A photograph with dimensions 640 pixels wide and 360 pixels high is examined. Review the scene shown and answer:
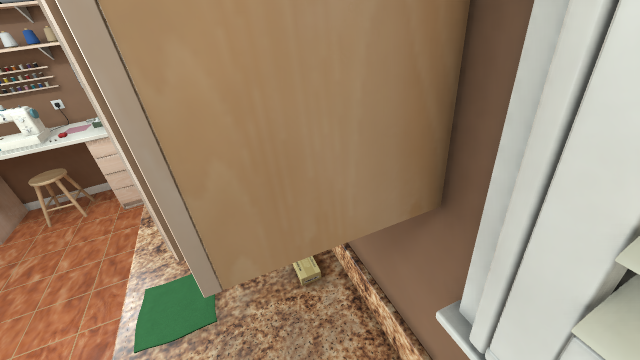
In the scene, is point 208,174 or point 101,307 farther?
point 101,307

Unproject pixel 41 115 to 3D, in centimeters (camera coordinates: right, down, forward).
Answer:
(-269.1, -62.3, 279.6)

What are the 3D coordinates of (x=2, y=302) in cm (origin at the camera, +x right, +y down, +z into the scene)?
(-227.1, 87.6, 206.9)

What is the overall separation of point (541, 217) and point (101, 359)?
222.9cm

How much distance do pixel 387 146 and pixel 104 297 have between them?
8.109ft

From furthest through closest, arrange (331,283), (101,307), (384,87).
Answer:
(101,307)
(331,283)
(384,87)

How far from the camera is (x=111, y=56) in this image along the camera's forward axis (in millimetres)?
181

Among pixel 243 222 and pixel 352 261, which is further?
pixel 352 261

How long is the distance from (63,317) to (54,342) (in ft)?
0.60

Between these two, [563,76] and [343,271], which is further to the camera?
[343,271]

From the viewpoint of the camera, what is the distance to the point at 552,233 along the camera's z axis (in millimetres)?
209

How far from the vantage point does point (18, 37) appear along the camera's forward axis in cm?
249.6

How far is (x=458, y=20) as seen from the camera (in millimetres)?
264

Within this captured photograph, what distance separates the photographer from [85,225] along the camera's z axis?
277.1 cm

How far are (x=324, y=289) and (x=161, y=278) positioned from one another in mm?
511

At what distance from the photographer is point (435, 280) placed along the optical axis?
447 millimetres

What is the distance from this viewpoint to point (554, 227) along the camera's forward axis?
0.675 ft

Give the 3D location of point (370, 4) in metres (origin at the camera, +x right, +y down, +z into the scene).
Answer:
(0.040, -0.138, 0.227)

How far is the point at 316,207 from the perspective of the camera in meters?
0.30

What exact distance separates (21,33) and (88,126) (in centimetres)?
87.6

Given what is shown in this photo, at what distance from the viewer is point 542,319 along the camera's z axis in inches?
9.34

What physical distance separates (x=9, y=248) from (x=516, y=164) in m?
3.82

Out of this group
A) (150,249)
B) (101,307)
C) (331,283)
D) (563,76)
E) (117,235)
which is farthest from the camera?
(117,235)
